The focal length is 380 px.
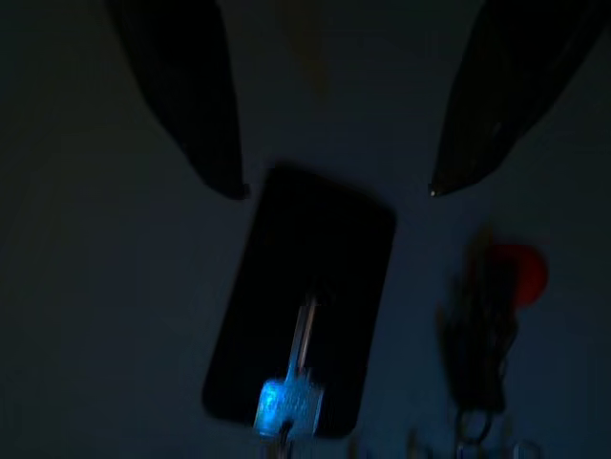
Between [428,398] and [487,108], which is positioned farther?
[428,398]

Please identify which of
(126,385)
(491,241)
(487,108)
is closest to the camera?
(487,108)

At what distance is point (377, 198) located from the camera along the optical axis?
0.653 ft

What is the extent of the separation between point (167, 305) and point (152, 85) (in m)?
0.094

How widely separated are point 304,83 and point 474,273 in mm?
146

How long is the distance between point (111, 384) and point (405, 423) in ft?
0.477

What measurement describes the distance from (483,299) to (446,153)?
14.5 centimetres

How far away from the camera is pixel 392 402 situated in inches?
7.66

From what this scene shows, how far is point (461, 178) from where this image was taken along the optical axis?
0.302ft

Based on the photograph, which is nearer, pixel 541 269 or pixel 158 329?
pixel 158 329

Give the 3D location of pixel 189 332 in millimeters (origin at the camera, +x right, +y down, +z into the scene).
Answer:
(-44, 37, 143)

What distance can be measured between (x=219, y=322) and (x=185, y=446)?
0.046 meters

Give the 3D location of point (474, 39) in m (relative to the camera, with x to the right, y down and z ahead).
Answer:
(0.036, -0.041, 0.079)

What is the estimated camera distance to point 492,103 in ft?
0.249

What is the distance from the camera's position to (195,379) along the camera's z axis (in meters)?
0.142

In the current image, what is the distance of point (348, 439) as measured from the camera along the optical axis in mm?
178

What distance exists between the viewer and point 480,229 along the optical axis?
0.245 m

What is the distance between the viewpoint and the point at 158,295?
0.458ft

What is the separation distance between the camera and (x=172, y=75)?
0.066m

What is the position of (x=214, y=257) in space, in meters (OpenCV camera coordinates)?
(-0.037, 0.009, 0.153)

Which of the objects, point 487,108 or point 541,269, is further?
point 541,269

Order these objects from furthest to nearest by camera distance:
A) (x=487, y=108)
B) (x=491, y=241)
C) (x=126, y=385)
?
(x=491, y=241) > (x=126, y=385) > (x=487, y=108)

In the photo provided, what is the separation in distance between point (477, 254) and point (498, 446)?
12.1 centimetres
